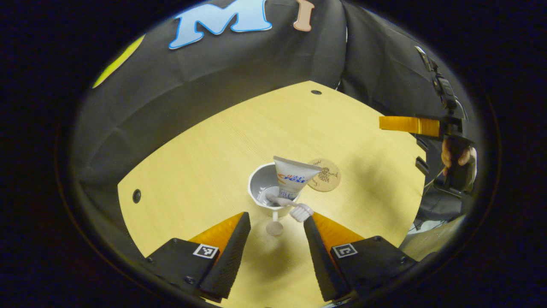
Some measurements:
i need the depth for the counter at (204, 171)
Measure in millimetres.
Roughly 315 millimetres.
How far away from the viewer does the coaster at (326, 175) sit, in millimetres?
Approximately 298 millimetres.
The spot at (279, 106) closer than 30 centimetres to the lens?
no
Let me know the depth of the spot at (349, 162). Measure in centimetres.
The spot at (349, 162) sits about 31.9 centimetres away.
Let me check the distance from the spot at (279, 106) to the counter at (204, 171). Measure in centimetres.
35.0 centimetres
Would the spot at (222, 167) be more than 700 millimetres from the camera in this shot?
no
